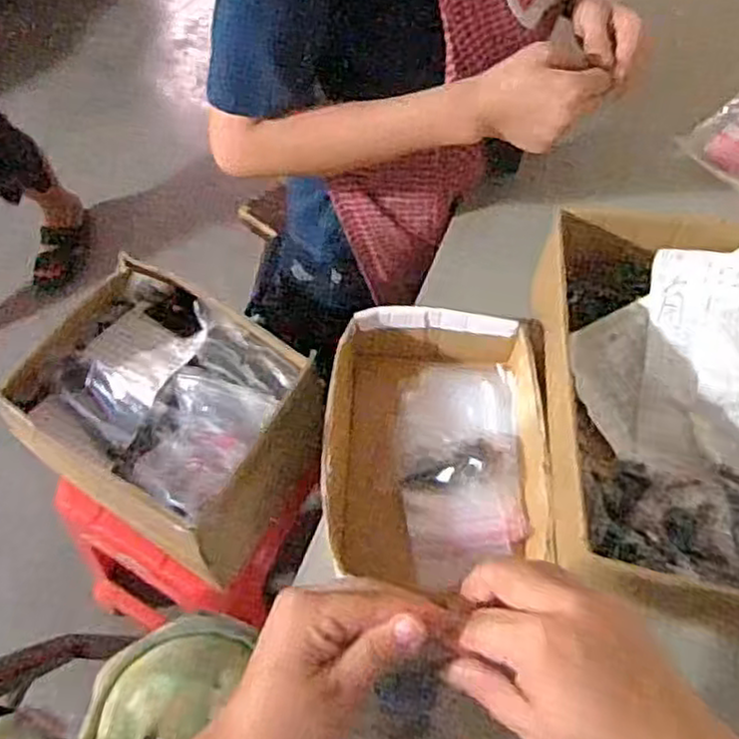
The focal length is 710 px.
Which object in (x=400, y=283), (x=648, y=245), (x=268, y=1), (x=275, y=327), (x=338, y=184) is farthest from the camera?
(x=275, y=327)

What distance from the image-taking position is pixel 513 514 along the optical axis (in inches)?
24.89

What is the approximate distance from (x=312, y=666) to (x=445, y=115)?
47.3cm

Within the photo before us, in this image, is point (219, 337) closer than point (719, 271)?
No

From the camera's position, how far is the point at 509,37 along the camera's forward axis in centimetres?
65.6

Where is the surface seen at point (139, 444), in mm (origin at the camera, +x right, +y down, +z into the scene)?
(-271, 80, 819)

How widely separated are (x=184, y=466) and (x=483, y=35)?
0.536m

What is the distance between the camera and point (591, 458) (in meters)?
0.652

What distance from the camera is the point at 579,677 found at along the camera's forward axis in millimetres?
347

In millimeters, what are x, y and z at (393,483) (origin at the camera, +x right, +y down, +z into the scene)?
(16, 93, 645)

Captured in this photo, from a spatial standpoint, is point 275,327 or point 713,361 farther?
point 275,327

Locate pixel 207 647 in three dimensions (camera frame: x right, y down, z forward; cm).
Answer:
(-10.7, 17.3, 47.9)

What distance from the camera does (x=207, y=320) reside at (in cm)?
90.4

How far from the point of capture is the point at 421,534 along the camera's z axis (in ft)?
2.060

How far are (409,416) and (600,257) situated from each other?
24.0 centimetres

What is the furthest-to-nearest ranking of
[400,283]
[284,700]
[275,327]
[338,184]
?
[275,327]
[400,283]
[338,184]
[284,700]

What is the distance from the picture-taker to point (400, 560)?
0.629 meters

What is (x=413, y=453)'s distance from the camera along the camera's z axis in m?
0.653

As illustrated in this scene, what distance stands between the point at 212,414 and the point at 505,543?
1.201 ft

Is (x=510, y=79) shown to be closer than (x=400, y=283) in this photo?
Yes

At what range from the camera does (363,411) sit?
671mm

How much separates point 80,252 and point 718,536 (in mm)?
1784

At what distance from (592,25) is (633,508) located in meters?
0.438
